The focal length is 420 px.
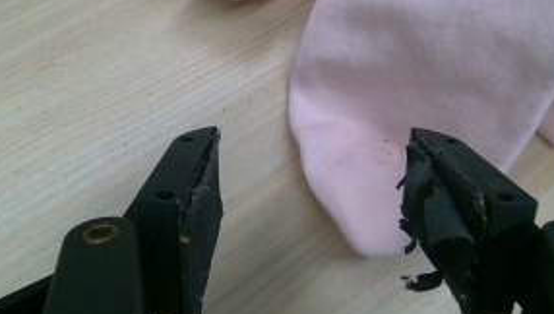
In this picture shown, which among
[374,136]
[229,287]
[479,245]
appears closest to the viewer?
[479,245]

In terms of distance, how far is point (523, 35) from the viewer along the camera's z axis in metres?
0.119

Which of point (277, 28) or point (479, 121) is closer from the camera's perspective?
point (479, 121)

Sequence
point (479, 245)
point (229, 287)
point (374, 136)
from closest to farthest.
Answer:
point (479, 245) < point (229, 287) < point (374, 136)

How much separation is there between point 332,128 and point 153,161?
0.200 feet

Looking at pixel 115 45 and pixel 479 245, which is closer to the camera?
pixel 479 245

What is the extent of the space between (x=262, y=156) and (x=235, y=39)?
0.154 feet

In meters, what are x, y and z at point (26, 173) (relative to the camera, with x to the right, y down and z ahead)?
(-0.077, 0.005, 0.129)

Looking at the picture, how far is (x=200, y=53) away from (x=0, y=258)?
89mm

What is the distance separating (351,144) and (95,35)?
0.098m

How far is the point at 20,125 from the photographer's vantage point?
0.438ft

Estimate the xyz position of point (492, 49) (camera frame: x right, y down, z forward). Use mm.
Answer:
(65, -32, 124)

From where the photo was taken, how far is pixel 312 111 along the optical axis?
14.8cm

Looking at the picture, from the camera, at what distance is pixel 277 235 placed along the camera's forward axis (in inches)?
5.23

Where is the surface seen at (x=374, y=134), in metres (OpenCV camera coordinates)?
(0.034, -0.008, 0.146)

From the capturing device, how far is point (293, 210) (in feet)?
0.447

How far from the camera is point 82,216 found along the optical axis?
127mm

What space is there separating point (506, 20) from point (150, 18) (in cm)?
11.9

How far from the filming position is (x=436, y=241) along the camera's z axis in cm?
7.8

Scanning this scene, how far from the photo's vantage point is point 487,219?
7.0 cm

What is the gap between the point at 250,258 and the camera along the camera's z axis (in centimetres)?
12.9

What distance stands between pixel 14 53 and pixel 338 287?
132mm

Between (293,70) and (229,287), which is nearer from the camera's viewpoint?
(229,287)
